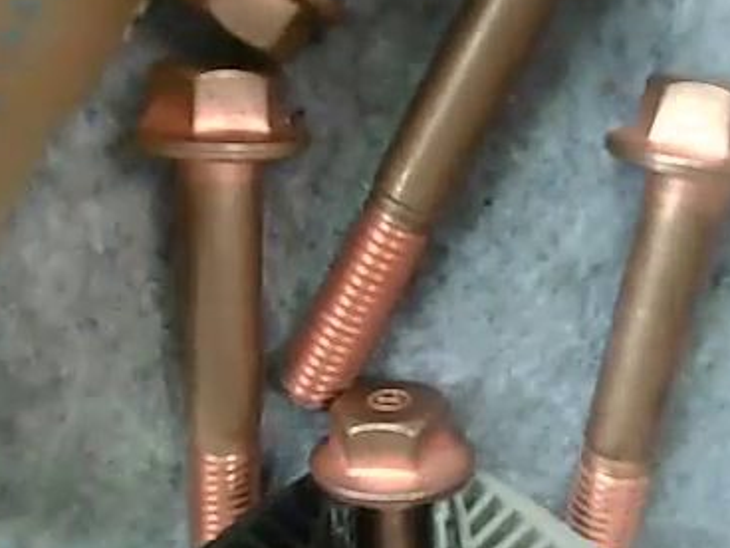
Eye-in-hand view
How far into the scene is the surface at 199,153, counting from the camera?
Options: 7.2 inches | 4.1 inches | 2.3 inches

4.1 inches

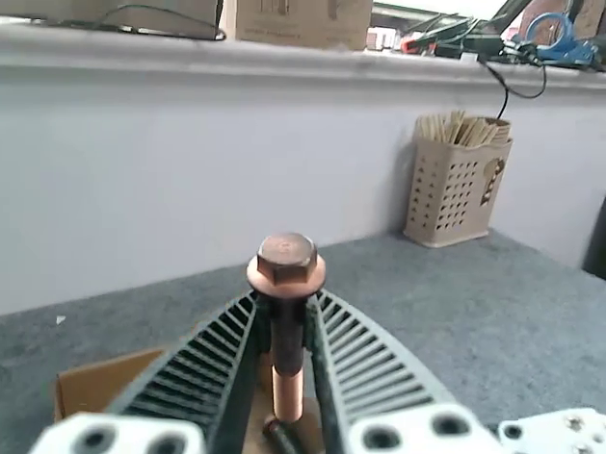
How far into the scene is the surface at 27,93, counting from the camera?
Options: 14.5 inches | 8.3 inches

14.5 inches

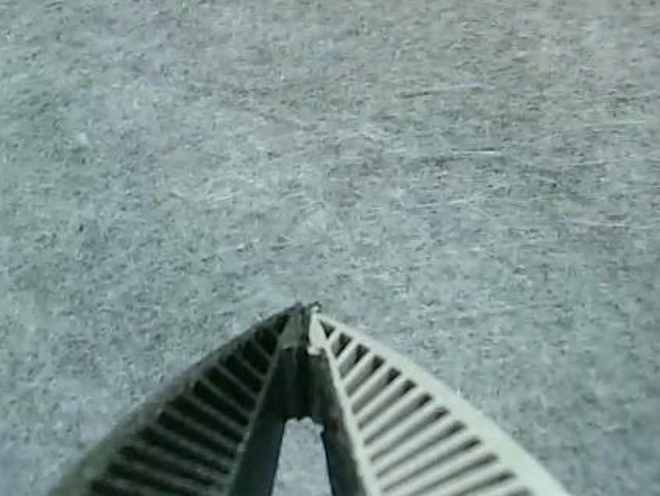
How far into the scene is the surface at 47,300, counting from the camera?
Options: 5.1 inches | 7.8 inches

7.8 inches

